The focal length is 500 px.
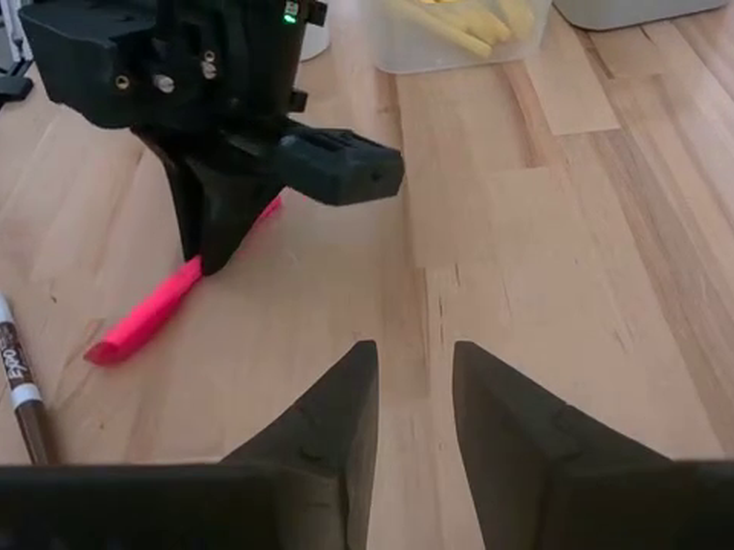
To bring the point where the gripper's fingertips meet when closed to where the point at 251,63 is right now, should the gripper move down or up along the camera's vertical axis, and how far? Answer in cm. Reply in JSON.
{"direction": "up", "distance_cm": 10.6}

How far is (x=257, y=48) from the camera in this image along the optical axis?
20.2cm

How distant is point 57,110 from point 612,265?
42.5cm

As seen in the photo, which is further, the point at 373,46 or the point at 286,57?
the point at 373,46

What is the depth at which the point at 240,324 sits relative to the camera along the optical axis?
0.837 ft

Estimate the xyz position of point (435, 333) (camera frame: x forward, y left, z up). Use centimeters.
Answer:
(23.6, -3.2, -2.8)

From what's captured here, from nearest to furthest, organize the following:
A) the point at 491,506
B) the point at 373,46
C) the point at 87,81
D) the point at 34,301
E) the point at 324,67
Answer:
1. the point at 491,506
2. the point at 87,81
3. the point at 34,301
4. the point at 373,46
5. the point at 324,67

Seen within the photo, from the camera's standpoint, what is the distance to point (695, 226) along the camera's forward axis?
0.251 m

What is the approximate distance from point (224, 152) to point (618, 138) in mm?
228

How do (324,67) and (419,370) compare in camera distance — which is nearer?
(419,370)

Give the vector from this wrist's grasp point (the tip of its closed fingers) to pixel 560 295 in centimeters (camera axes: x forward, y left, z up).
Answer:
(13.0, -8.2, 0.9)

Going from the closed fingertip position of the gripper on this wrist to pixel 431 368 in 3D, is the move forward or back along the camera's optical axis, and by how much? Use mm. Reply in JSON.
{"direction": "forward", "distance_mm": 117}

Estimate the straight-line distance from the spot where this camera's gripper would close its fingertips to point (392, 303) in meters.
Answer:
0.141

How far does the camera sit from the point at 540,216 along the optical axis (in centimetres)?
26.9

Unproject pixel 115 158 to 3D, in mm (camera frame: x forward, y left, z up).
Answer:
(354, 178, 83)

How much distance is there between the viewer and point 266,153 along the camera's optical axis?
22.1 cm

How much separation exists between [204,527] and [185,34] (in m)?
0.203

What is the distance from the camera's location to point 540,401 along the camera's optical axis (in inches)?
3.00

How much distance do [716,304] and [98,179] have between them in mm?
373

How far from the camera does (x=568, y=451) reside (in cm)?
6.1

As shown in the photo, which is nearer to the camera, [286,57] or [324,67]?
[286,57]

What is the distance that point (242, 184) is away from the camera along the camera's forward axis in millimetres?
235

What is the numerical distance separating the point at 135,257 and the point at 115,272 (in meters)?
0.014

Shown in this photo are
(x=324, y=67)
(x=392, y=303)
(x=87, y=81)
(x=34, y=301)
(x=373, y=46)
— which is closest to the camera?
(x=87, y=81)

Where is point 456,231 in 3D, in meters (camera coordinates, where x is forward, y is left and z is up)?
(0.271, -0.049, 0.024)

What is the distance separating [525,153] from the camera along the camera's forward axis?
29.9cm

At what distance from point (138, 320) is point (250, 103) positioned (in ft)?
0.403
